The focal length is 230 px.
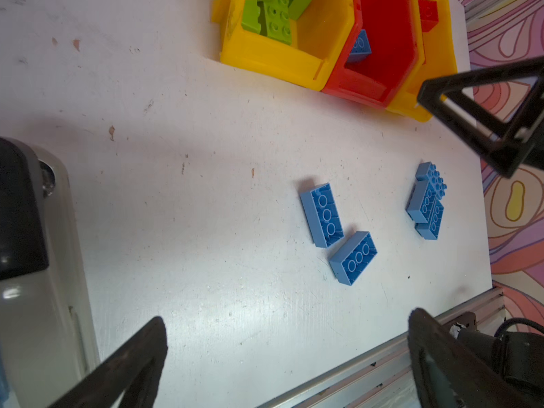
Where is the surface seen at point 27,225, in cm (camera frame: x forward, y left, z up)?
(11.3, 11.9, -1.0)

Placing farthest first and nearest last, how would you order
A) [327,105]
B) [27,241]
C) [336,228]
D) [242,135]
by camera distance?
1. [327,105]
2. [336,228]
3. [242,135]
4. [27,241]

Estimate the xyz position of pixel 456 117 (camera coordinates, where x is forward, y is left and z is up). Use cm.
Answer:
(15.9, -13.1, 5.8)

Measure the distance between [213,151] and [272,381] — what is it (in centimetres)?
22.5

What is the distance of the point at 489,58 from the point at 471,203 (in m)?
0.413

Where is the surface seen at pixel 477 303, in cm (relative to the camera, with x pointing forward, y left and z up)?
(50.5, -45.9, -20.7)

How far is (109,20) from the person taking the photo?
0.600ft

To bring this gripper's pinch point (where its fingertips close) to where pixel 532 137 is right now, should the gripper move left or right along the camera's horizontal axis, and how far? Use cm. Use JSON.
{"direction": "right", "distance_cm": 15.1}

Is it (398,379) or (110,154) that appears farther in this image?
(398,379)

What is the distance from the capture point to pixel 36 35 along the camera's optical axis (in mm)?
160

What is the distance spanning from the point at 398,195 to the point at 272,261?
0.847 feet

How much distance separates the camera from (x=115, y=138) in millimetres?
180

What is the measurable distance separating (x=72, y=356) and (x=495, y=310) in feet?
2.640

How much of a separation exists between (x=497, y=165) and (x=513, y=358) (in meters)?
0.347

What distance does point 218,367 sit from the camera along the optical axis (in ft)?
0.686

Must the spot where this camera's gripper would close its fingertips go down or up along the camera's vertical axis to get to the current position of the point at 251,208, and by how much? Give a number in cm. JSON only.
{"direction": "up", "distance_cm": 4.5}

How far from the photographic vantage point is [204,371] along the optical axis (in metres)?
0.203

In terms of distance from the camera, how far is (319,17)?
245 millimetres

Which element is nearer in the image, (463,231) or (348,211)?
(348,211)

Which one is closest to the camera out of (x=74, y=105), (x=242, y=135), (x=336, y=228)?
(x=74, y=105)

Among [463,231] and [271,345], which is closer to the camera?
[271,345]

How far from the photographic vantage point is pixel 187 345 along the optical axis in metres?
0.197

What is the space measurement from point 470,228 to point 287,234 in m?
0.511

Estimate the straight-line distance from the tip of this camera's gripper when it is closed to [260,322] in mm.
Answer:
152

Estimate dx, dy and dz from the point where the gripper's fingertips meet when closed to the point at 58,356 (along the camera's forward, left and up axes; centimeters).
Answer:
(3.3, 11.8, -2.9)

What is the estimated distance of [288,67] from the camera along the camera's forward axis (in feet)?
0.750

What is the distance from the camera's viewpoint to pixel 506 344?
0.336m
